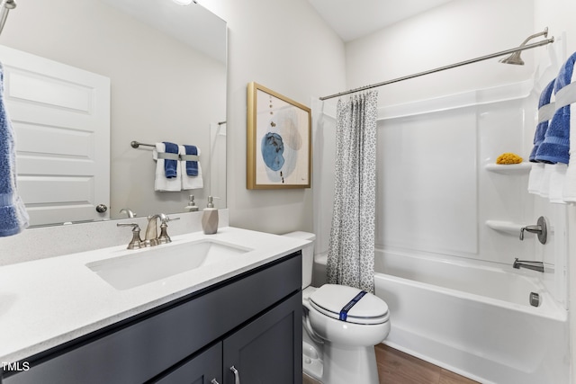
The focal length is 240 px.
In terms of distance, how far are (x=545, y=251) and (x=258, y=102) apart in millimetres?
1967

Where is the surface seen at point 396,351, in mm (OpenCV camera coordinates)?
(723, 1061, 1618)

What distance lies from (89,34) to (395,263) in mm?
2503

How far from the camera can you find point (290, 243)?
1.00m

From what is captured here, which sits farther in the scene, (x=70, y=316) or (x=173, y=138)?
(x=173, y=138)

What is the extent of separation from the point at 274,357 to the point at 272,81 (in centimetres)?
158

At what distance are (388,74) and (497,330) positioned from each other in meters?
2.17

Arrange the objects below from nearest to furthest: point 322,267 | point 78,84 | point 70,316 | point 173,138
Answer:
point 70,316, point 78,84, point 173,138, point 322,267

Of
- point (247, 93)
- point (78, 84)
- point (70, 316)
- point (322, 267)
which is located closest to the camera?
point (70, 316)

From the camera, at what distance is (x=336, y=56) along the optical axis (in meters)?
2.43

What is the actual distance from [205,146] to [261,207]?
0.54 meters

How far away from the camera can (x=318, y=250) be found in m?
2.14

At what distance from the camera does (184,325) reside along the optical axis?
0.58 meters

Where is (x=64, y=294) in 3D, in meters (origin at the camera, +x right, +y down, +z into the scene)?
(-0.50, 0.23, 0.54)

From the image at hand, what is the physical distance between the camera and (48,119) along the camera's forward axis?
81 cm

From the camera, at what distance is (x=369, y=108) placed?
1754 millimetres

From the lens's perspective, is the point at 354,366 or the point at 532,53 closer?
the point at 354,366

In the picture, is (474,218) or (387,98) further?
(387,98)

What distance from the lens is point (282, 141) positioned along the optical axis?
172 centimetres

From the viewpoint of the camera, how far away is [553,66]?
1.28 metres

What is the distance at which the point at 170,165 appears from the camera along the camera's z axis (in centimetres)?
115

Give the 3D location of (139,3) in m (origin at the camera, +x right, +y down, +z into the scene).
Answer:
(-0.63, -0.81, 1.04)

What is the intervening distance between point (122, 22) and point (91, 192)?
69 centimetres
